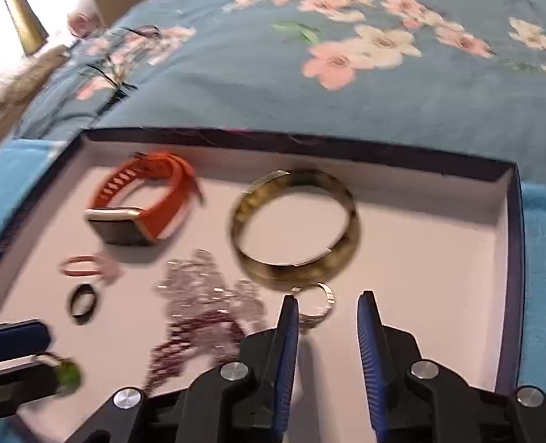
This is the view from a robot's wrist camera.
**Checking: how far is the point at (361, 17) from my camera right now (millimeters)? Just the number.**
421

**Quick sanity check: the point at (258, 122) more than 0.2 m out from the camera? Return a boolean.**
true

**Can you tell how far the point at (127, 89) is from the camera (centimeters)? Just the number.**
60.8

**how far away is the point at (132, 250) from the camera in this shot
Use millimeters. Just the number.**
190

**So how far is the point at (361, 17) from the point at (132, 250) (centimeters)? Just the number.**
42.9

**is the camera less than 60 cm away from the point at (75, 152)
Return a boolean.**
true

